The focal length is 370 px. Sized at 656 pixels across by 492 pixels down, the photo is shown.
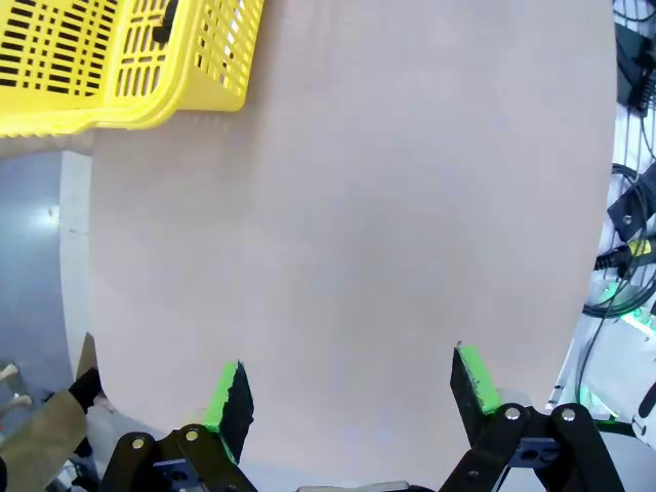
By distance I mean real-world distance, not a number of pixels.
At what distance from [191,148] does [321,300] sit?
21.2cm

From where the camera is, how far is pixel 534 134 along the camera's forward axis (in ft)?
1.034

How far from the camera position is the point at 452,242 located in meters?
0.348

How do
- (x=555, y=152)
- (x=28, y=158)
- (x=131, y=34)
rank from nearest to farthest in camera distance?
(x=555, y=152) → (x=131, y=34) → (x=28, y=158)

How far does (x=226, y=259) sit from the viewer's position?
38.5 cm

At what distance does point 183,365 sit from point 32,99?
0.352m

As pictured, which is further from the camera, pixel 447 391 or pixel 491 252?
pixel 447 391

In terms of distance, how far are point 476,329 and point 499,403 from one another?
28.7cm

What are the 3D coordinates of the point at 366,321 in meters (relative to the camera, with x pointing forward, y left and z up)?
(0.376, -0.041, -0.074)

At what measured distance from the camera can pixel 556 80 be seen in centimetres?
30.0

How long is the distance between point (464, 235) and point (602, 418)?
0.449 m

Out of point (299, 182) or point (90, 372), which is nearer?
point (299, 182)

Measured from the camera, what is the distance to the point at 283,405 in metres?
0.411

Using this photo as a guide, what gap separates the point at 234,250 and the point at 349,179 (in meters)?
0.140

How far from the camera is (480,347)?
364mm

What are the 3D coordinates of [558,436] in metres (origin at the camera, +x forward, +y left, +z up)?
(0.079, -0.064, -0.052)

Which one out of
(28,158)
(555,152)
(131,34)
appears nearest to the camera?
(555,152)

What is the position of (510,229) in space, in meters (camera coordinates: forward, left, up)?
(0.337, -0.183, 0.020)

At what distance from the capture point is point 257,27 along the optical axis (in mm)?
314

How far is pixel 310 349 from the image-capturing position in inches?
15.39

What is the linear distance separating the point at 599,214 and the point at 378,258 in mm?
247

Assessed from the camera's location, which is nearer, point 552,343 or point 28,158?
point 552,343

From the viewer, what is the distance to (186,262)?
39.3 cm
